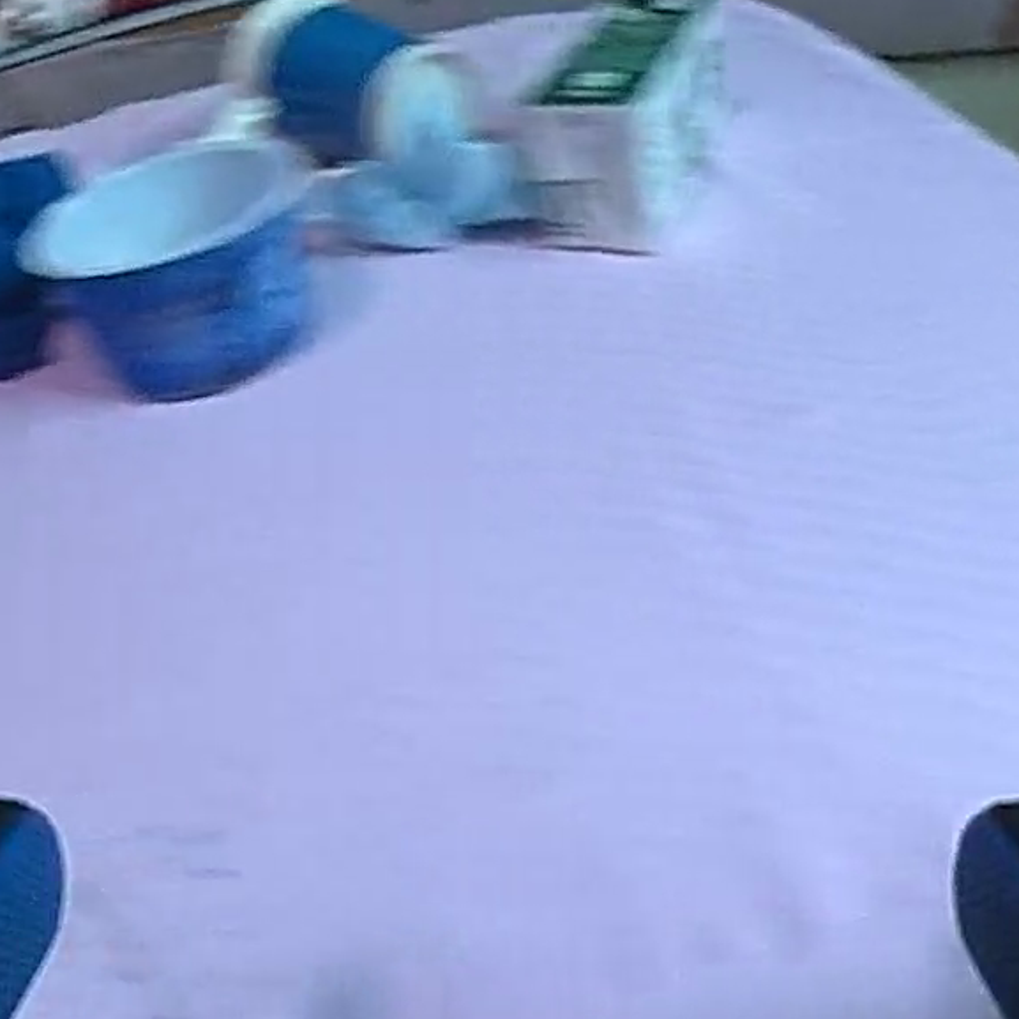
- width across the blue paper cup seen at 179,258: 6.9cm.
